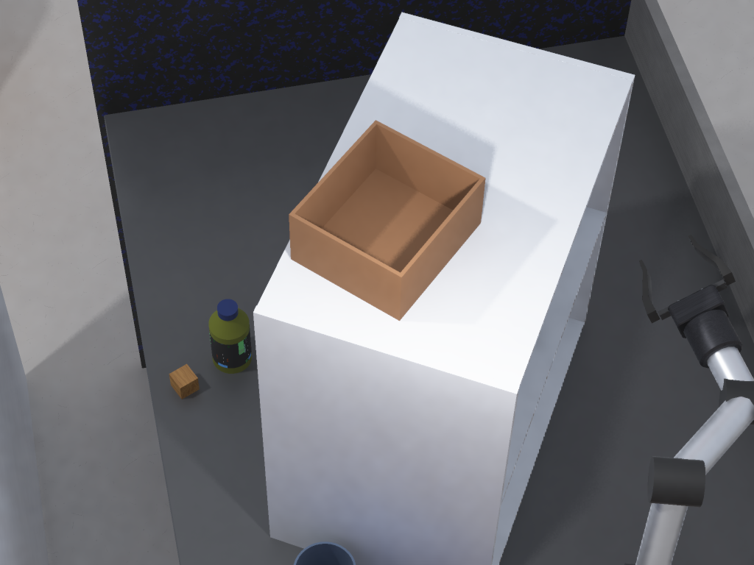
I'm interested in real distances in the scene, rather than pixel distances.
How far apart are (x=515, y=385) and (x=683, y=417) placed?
0.70m

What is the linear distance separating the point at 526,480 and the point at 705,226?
1.843ft

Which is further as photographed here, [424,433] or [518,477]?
[518,477]

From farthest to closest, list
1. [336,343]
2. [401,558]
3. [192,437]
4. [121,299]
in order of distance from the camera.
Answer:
[121,299] → [192,437] → [401,558] → [336,343]

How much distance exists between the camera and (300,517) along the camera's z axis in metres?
2.32

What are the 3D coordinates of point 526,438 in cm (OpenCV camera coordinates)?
(21.8, 22.7, 248.8)

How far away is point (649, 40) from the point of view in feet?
9.35

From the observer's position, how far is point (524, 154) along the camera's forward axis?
2.10m

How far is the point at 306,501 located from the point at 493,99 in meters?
0.59

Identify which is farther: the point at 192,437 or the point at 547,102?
the point at 192,437

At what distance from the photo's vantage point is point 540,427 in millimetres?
2499

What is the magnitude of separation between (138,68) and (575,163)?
3.151ft

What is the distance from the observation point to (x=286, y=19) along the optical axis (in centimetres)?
276.8

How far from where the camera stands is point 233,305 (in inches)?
97.29

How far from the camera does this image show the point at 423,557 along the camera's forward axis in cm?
228.2

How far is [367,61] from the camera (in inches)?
113.77

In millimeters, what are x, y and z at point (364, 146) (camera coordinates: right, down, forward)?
(-14, -161, 2011)
